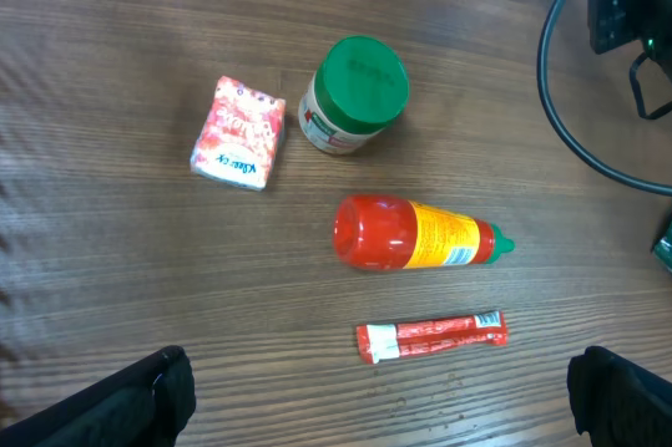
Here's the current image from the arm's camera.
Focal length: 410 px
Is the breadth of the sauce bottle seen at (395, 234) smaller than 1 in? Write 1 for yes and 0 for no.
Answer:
0
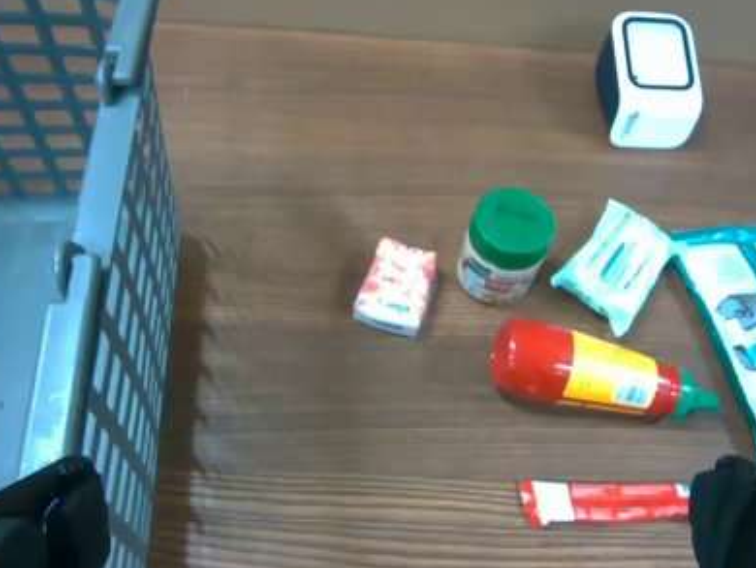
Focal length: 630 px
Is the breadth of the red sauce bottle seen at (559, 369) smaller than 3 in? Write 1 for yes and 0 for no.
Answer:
1
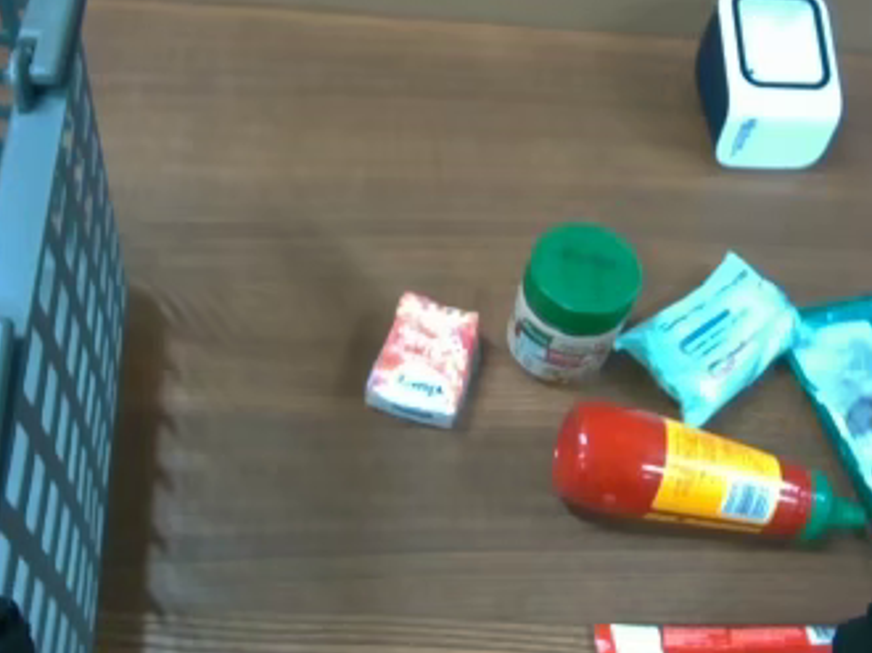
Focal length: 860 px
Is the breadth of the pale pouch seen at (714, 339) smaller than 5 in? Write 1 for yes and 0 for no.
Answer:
1
